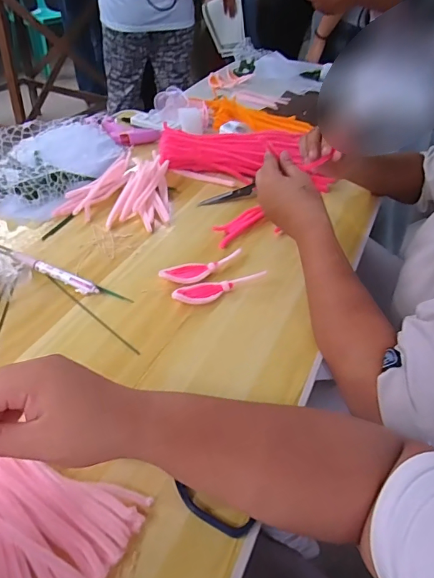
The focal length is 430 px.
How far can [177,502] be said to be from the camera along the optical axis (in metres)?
0.356

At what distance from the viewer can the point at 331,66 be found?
1.340 metres

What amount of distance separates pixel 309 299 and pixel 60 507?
327 mm

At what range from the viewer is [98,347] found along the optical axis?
0.468 meters

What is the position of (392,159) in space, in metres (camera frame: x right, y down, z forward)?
(0.315, -0.233, 0.780)

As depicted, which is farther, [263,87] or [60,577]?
[263,87]

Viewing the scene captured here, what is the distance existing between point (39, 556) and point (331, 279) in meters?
0.371

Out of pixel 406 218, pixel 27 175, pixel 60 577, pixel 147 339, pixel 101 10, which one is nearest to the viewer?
pixel 60 577

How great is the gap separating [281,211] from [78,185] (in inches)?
13.33

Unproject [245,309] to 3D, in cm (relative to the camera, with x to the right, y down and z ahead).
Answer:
(3.4, 2.5, 51.8)

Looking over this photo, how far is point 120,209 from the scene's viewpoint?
0.650m

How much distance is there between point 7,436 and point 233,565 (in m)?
0.190

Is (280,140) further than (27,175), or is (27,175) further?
(280,140)

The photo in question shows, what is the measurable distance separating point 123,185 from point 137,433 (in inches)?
18.73

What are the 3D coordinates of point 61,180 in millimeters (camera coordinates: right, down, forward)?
(-239, -168, 668)

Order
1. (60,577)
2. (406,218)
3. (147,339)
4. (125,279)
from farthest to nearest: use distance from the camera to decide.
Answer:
(406,218), (125,279), (147,339), (60,577)

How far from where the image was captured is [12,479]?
0.338 metres

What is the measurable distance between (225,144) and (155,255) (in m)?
0.302

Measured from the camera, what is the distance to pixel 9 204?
0.618 metres

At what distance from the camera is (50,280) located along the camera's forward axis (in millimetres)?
535

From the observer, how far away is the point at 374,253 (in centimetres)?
95.7

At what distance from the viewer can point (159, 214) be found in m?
0.660

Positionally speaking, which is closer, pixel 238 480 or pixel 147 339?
pixel 238 480
